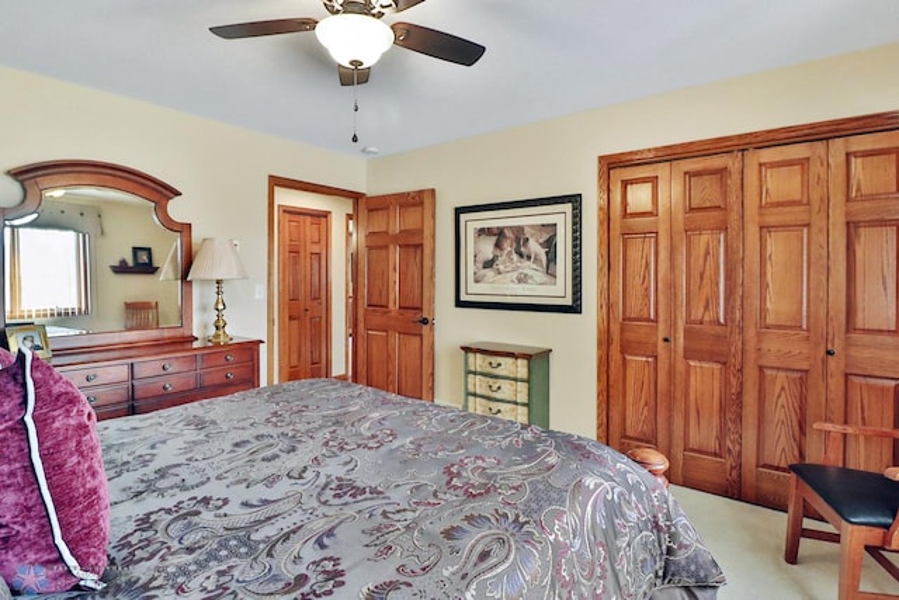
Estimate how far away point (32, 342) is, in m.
2.49
